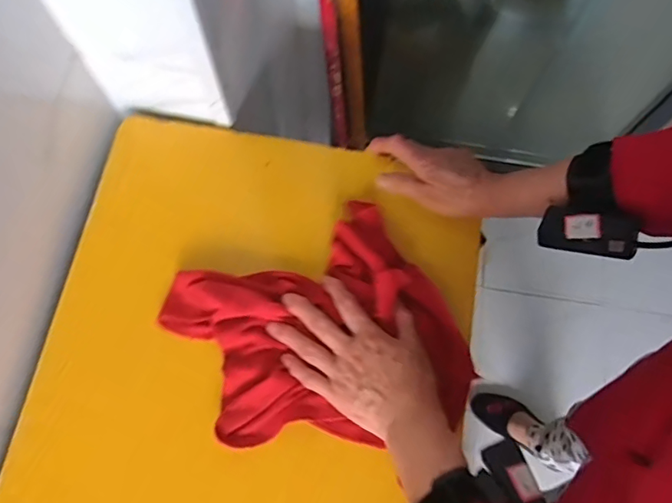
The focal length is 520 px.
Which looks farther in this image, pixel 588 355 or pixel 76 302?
pixel 588 355

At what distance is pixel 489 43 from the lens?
4.966ft

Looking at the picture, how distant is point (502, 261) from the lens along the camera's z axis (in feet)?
4.324

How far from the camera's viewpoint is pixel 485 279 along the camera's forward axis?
1.317 metres

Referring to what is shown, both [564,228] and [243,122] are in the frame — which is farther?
[243,122]

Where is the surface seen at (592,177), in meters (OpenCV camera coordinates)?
(0.210, -0.060, 0.424)

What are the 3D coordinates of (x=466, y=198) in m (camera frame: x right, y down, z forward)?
(0.122, -0.049, 0.486)

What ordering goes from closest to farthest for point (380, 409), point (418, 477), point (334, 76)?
1. point (418, 477)
2. point (380, 409)
3. point (334, 76)

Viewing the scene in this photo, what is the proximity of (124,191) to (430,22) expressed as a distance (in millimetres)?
1136

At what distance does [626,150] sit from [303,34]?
1.925 feet

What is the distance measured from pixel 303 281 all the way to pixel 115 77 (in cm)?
28.6

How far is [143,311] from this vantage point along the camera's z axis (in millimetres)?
509

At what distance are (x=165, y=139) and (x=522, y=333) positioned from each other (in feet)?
3.332

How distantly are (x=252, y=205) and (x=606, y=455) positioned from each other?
389 mm

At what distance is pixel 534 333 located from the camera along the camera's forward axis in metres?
1.276

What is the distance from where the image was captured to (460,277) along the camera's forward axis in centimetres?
51.3

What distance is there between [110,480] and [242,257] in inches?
9.22

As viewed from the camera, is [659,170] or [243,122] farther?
[243,122]

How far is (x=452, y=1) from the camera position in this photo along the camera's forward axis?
4.657 feet

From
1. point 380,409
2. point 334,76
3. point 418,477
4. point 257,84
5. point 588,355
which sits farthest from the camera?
point 588,355

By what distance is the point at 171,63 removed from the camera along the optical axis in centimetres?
49.1

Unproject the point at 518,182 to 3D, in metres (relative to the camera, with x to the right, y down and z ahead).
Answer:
(0.163, -0.062, 0.465)

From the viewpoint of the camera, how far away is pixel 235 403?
0.470 m
